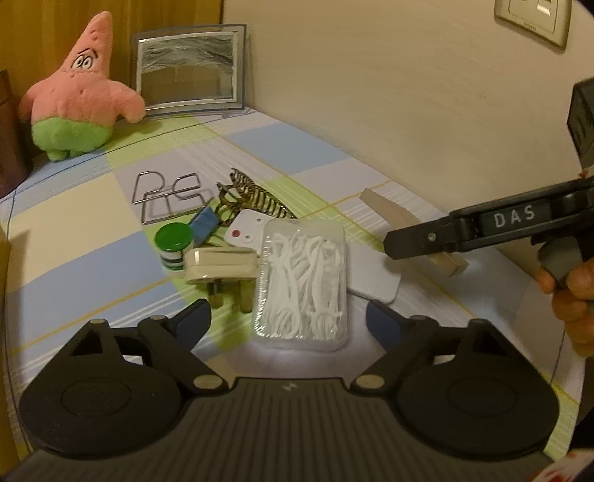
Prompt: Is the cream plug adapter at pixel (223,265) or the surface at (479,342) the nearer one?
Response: the surface at (479,342)

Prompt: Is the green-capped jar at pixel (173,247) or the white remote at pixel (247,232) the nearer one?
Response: the green-capped jar

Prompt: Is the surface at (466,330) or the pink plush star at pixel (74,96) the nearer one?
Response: the surface at (466,330)

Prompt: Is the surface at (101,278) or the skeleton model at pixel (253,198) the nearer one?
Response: the surface at (101,278)

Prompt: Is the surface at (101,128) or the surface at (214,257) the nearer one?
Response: the surface at (214,257)

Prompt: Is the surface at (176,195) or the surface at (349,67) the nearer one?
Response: the surface at (176,195)

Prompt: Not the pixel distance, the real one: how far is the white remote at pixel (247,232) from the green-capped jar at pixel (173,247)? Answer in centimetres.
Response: 6.5 centimetres

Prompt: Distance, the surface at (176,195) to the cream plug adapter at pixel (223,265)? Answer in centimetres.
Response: 15.0 centimetres

